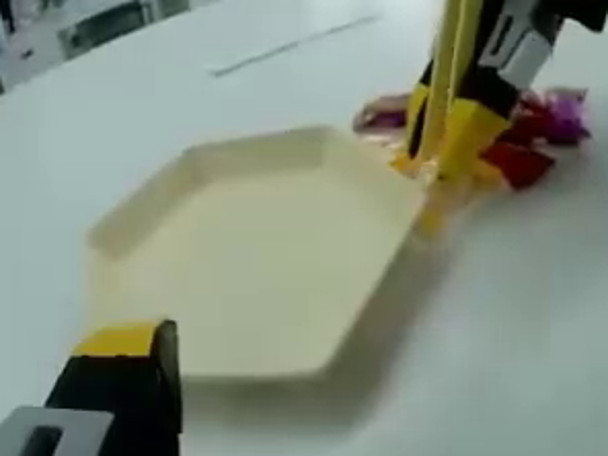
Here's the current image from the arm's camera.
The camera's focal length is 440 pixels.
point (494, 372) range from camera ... 17.6 centimeters
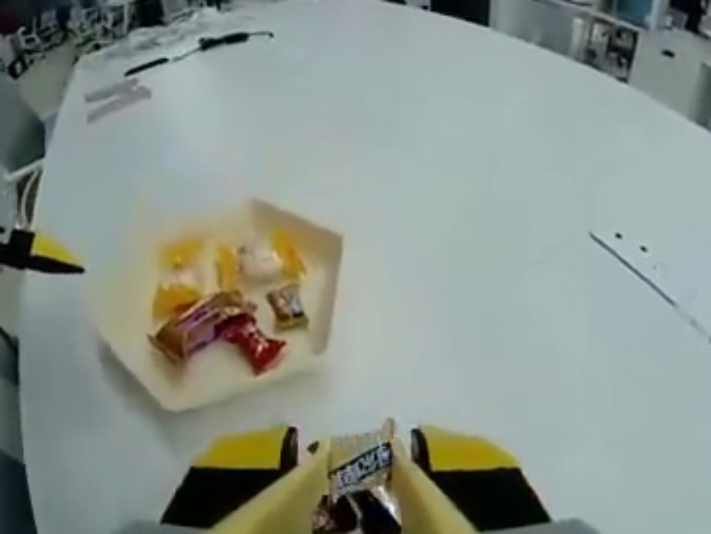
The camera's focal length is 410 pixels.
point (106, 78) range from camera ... 86.6 centimeters
